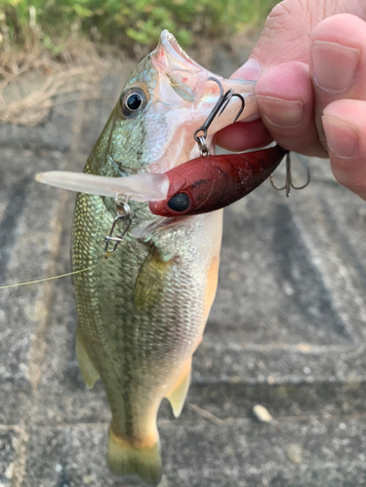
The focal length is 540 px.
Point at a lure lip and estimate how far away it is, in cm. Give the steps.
Location: (110, 184)
Opposite edges: (35, 178), (168, 189)
Size in pixels = √((168 − 35)² + (189 − 178)²) = 133 px
Physical size ≈ 4.2 cm
Distance from the camera = focal length × physical size ÷ size in pixels = 540 × 4.2 ÷ 133 = 17.1 cm
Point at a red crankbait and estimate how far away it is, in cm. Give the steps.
Location: (216, 181)
Opposite edges: (149, 207), (287, 151)
Size in pixels = √((287 − 149)² + (207 − 151)²) = 149 px
Physical size ≈ 5.4 cm
Distance from the camera = focal length × physical size ÷ size in pixels = 540 × 5.4 ÷ 149 = 19.6 cm
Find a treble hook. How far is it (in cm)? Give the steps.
Location: (215, 113)
Opposite edges: (199, 149), (231, 88)
Size in pixels = √((231 − 199)² + (149 − 88)²) = 69 px
Physical size ≈ 2.6 cm
Distance from the camera = focal length × physical size ÷ size in pixels = 540 × 2.6 ÷ 69 = 20.3 cm
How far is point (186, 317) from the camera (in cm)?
25.2
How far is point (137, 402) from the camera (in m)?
0.27
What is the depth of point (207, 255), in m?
0.25
